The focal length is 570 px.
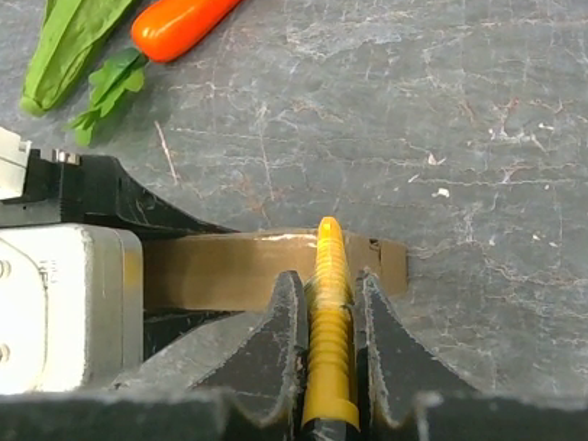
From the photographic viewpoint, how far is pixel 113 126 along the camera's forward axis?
19.91 inches

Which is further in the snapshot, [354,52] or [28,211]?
[354,52]

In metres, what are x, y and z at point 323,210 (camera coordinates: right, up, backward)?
(0.021, 0.007, -0.391)

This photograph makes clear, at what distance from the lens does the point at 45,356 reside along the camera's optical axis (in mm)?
139

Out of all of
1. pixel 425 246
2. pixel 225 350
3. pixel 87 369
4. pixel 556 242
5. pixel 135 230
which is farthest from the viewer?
pixel 225 350

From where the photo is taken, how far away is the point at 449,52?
0.393 metres

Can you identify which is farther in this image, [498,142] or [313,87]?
[313,87]

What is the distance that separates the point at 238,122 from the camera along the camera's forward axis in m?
0.449

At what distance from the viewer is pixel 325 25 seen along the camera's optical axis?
44.8cm

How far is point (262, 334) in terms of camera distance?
0.104 meters

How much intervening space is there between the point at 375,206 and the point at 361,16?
0.527 ft

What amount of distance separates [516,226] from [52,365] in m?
0.274

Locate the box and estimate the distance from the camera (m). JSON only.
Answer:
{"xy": [231, 269], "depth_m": 0.247}

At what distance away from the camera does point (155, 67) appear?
51.1cm

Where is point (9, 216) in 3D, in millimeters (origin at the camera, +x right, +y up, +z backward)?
(-71, 1, -148)

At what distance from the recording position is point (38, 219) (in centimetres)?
14.5

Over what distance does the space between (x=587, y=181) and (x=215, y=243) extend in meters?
0.224

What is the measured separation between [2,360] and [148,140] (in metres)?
0.362
